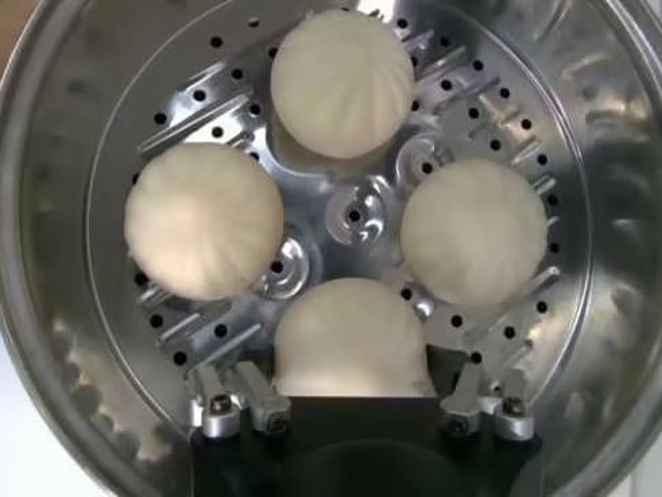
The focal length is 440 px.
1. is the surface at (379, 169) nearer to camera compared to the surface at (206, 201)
No.
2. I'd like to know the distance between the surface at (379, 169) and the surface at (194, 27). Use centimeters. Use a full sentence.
The surface at (194, 27) lies at a distance from the surface at (379, 169) of about 12.9 centimeters.
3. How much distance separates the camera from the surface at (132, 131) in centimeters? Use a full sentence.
In camera coordinates, the surface at (132, 131) has a depth of 23.6 centimeters.
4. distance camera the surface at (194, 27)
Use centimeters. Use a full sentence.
The distance between the lens and the surface at (194, 27) is 24.5 centimeters.
